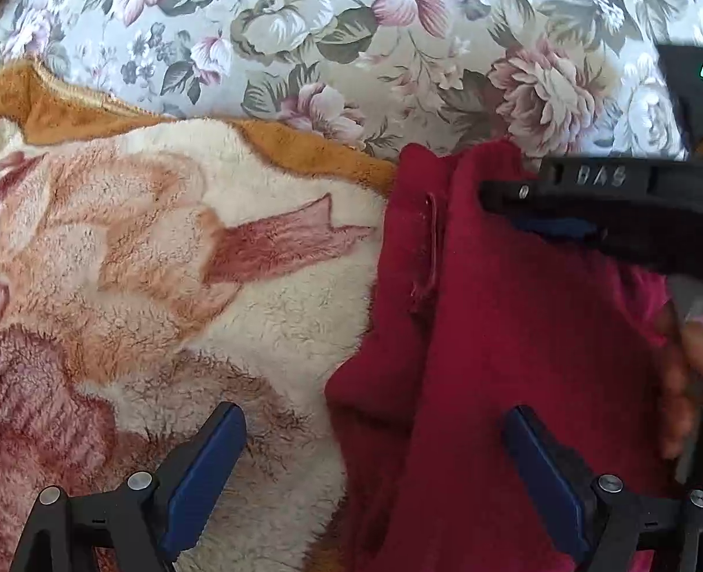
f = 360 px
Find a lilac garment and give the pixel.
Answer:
No lilac garment visible
Based on this photo, what's the distance between the spot at column 322, row 390 and the spot at column 150, row 73 in meters?
Answer:
0.268 meters
